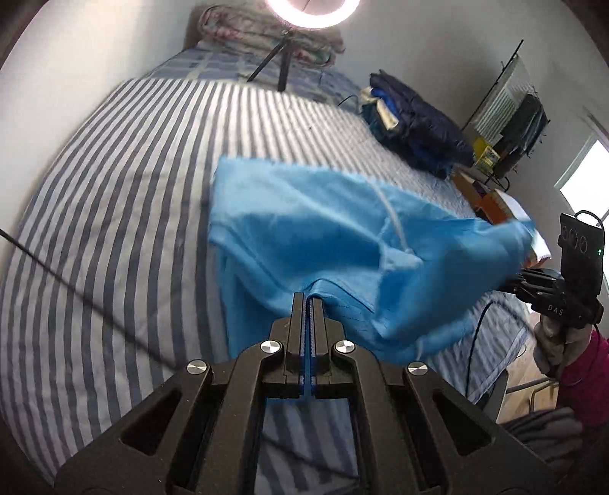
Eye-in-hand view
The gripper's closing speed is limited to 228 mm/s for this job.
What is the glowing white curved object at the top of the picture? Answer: It looks like a ring light on a tripod stand.
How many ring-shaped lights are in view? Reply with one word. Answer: One
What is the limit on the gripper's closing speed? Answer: 228 mm/s
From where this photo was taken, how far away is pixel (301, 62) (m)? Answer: ~0.94 metres.
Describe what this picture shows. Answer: A black gripper is in front of a striped bed with a light blue cloth on it, while another robot arm or hand-held device is at the right near a person's gloved hand.
